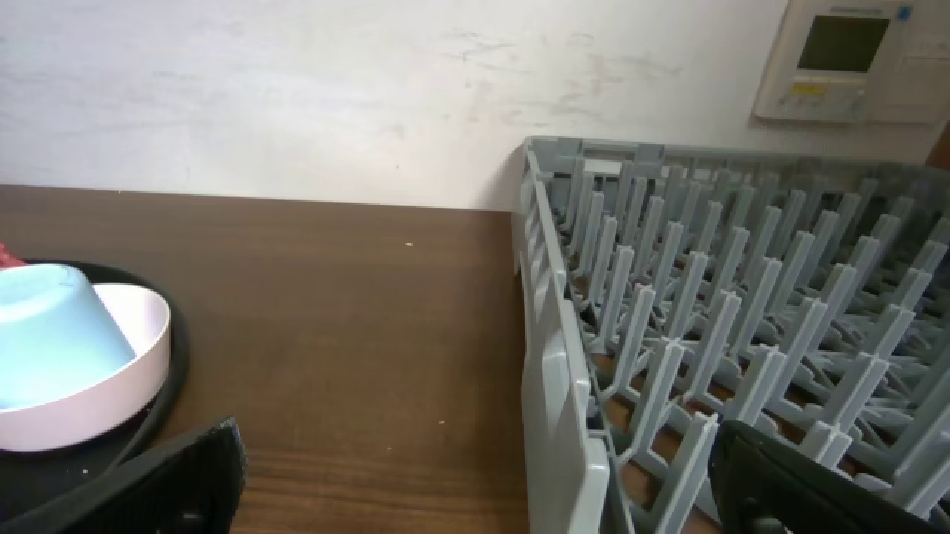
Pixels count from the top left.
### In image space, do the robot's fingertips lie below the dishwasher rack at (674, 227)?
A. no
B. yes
B. yes

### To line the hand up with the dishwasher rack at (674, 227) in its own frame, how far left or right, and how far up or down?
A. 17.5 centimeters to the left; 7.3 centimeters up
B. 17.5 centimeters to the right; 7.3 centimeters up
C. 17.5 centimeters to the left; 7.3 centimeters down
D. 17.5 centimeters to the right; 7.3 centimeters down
D. 17.5 centimeters to the right; 7.3 centimeters down

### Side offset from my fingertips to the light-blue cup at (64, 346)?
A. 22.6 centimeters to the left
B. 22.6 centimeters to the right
A. 22.6 centimeters to the left

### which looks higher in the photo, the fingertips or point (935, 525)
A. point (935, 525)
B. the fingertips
B. the fingertips

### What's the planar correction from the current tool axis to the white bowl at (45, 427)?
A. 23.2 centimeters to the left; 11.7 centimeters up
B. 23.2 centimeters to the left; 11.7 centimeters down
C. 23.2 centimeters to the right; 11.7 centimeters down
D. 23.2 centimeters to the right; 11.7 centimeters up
B. 23.2 centimeters to the left; 11.7 centimeters down

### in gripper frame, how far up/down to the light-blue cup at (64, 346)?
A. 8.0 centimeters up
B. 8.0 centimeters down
B. 8.0 centimeters down

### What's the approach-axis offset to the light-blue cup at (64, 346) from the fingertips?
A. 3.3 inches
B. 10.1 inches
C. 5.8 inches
C. 5.8 inches

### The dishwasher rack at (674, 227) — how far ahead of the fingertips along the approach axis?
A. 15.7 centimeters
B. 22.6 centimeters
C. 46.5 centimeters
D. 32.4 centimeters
D. 32.4 centimeters

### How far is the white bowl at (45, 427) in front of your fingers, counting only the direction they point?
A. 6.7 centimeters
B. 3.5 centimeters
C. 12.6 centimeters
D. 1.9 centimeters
C. 12.6 centimeters

